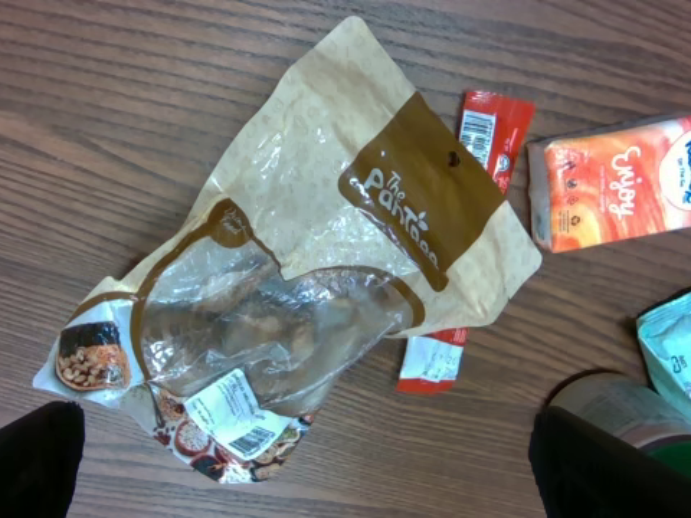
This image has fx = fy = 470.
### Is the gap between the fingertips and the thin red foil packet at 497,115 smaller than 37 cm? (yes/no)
Yes.

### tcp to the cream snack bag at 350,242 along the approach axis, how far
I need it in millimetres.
115 mm.

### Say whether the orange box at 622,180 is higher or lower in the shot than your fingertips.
Higher.

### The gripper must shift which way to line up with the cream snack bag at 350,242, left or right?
Right.

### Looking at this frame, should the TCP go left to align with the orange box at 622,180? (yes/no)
No.

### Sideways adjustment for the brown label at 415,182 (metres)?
Right 0.045 m.

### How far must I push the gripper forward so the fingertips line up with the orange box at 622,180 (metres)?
0.132 m.

